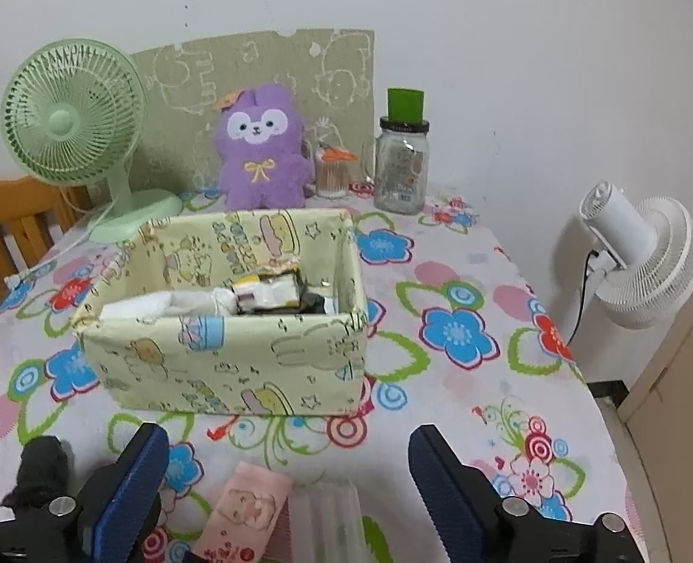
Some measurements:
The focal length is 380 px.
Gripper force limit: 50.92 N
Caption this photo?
A robot gripper reaches over a flower-patterned tabletop with a storage bin, a purple plush toy and a green fan.

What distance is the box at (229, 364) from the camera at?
22.0 centimeters

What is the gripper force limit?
The gripper force limit is 50.92 N.

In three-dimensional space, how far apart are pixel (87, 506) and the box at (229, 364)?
16.4 centimeters

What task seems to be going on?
The gripper seems to be picking up small items from the table, perhaps to put them in the fabric bin.

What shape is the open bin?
The open bin is rectangular.

